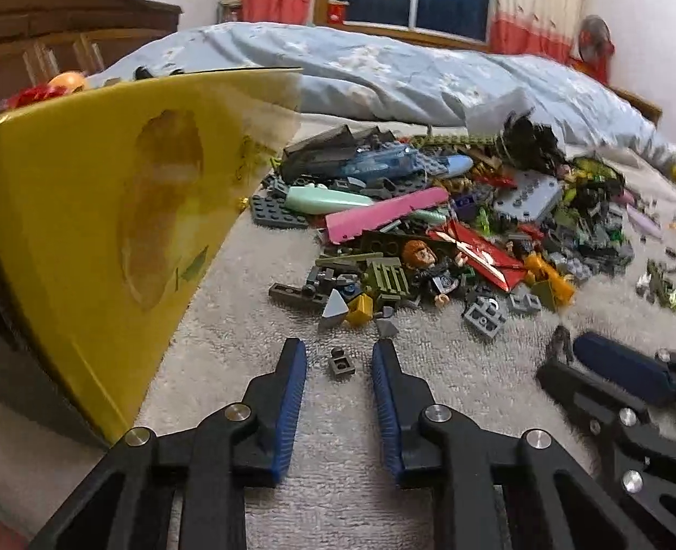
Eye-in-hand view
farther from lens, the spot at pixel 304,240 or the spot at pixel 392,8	spot at pixel 392,8
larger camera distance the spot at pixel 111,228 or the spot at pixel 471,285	spot at pixel 471,285
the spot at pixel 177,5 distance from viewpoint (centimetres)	139.5
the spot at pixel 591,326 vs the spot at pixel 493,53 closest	spot at pixel 591,326
